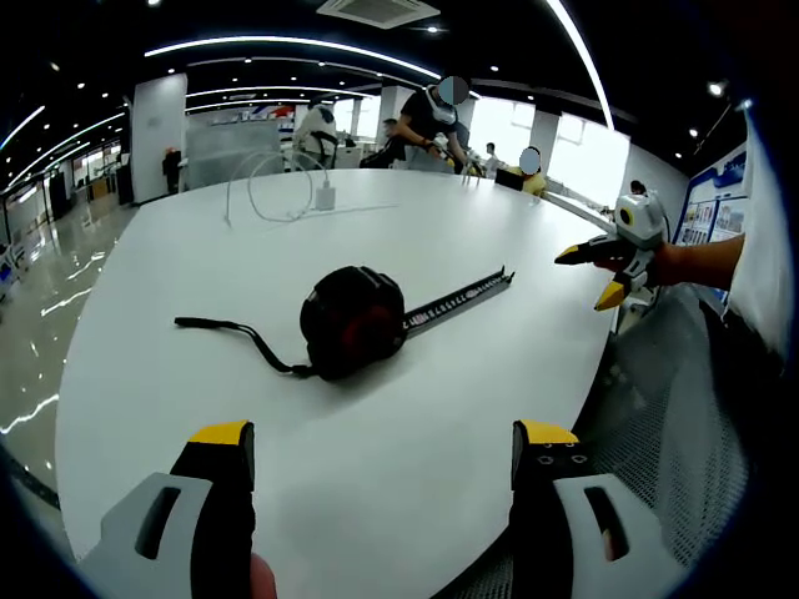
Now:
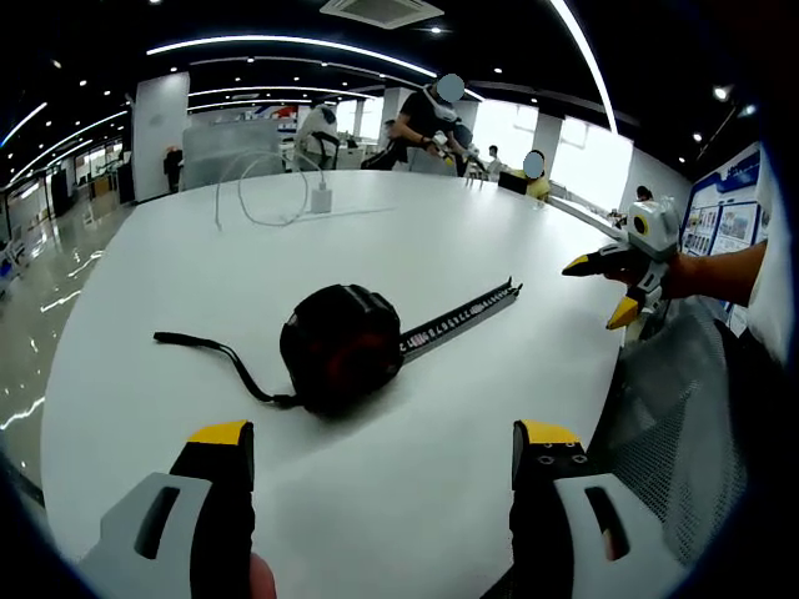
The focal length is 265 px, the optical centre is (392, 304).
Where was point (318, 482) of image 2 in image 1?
[334, 441]
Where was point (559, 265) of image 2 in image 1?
[553, 255]
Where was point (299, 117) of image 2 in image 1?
[296, 117]
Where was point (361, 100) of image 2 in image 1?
[358, 99]
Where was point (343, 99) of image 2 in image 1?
[341, 98]
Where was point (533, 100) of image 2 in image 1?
[530, 97]
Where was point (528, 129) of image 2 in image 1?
[525, 126]
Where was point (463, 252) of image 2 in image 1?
[460, 245]
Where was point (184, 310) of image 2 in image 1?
[201, 298]
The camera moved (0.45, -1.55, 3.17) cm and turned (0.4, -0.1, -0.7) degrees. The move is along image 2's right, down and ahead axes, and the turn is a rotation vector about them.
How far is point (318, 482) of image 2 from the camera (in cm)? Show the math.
In image 1: (334, 441)
Lens distortion: too large to triangulate
Depth by eye: about 14.2 cm
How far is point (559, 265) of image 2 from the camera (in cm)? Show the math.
In image 1: (553, 255)
Lens distortion: too large to triangulate
Depth by eye: about 55.5 cm
